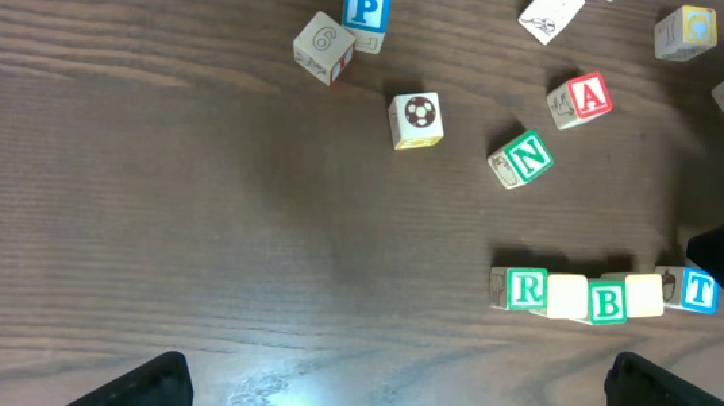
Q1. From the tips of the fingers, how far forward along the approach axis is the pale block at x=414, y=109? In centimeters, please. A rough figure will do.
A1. About 23 cm

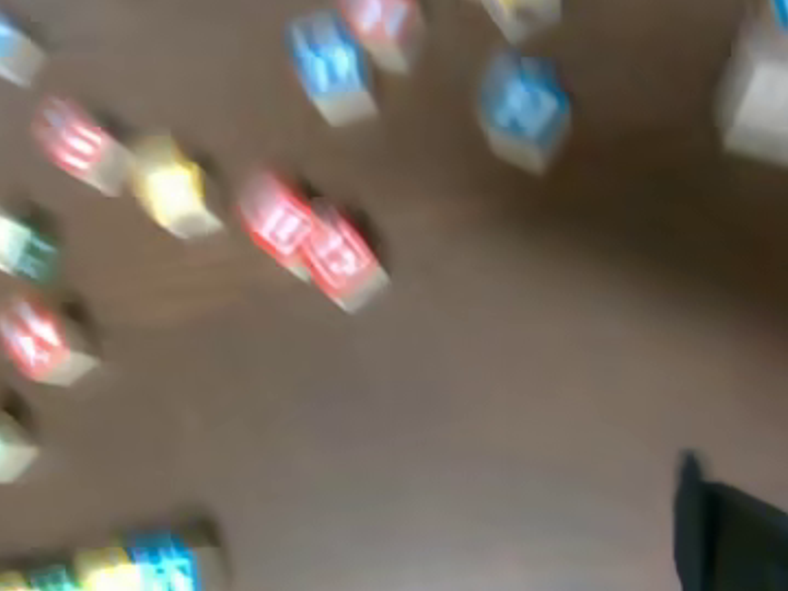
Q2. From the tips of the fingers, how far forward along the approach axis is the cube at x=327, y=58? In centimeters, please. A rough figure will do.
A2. About 34 cm

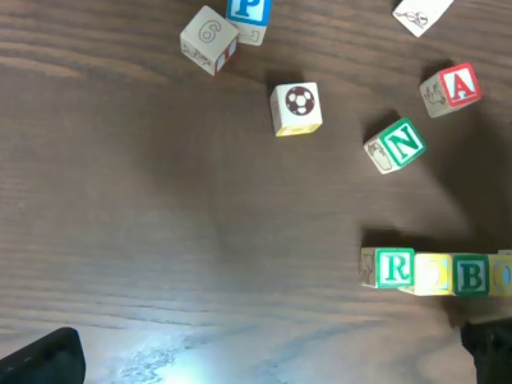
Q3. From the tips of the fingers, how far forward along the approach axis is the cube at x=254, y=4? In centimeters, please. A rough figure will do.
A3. About 26 cm

